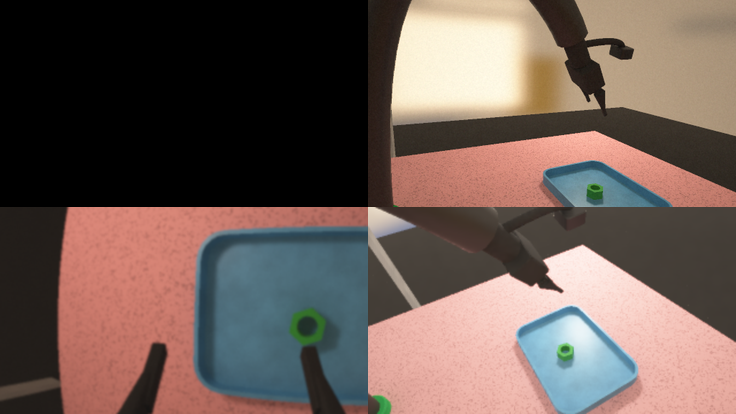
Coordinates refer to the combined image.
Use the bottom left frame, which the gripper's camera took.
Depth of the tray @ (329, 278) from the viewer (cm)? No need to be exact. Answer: 29cm
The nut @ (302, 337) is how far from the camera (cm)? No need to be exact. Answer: 29cm
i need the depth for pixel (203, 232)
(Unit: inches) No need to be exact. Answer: 15in
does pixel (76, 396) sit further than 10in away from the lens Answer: Yes
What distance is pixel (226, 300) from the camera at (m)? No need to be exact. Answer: 0.36m
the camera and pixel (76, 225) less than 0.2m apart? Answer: No
